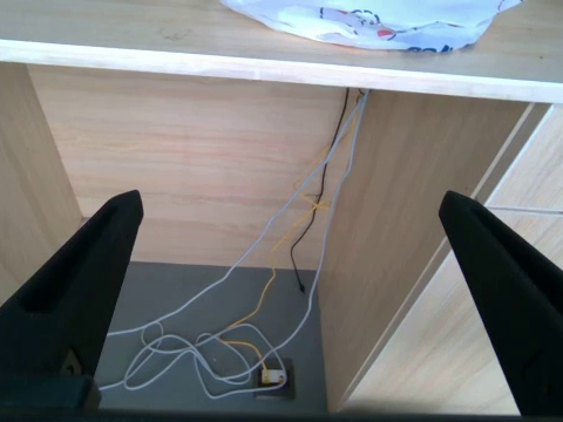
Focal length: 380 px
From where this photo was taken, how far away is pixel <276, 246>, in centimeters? That's 125.9 centimeters.
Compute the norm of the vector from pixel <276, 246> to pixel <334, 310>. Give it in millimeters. Looks like 308 millimeters.
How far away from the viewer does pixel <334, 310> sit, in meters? 1.037 meters or so.
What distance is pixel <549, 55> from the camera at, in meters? About 0.375 meters.
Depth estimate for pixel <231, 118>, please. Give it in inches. Approximately 36.8 inches.
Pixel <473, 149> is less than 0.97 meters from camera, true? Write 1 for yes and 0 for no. 1
